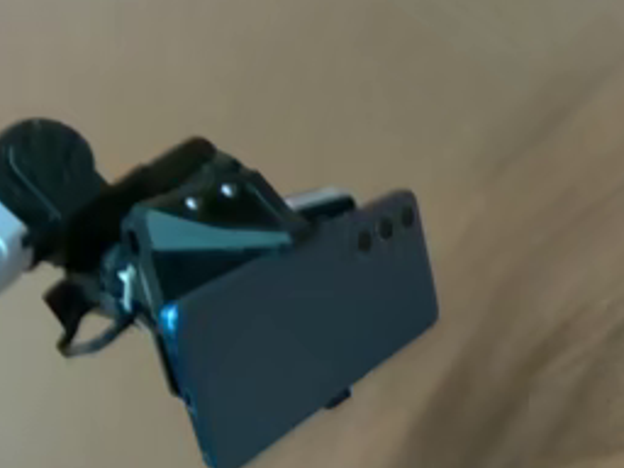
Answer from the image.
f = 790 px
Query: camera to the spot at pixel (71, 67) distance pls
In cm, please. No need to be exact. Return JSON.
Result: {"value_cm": 93}
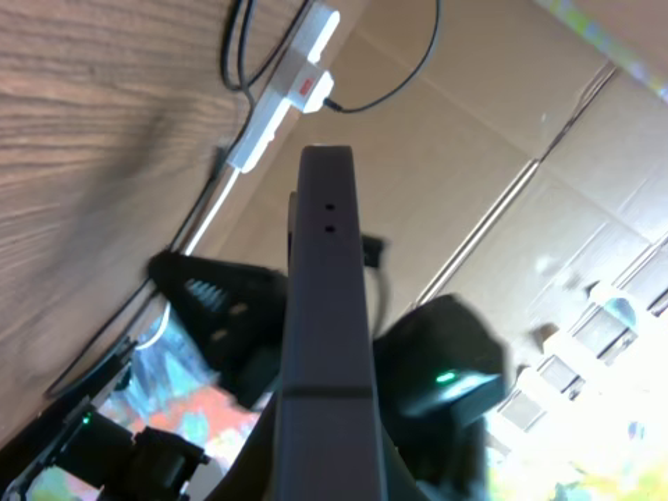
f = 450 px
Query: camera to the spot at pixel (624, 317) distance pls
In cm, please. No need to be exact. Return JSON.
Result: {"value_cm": 99}
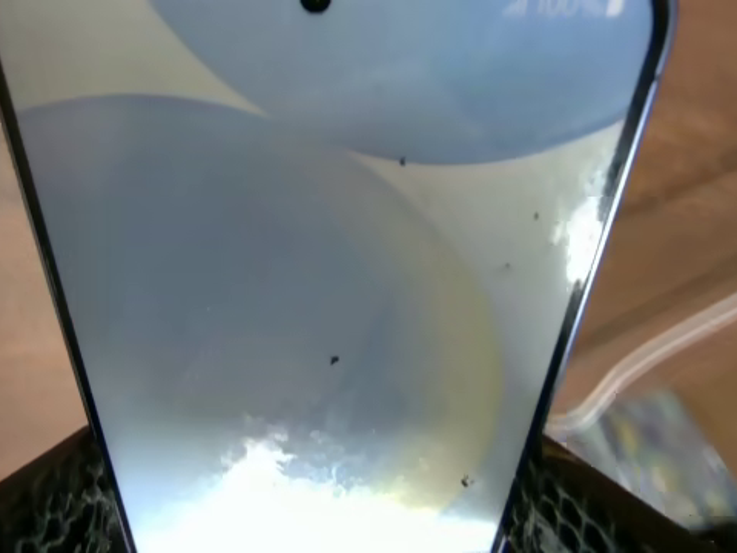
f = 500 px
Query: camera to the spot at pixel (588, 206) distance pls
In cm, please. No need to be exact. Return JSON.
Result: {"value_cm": 7}
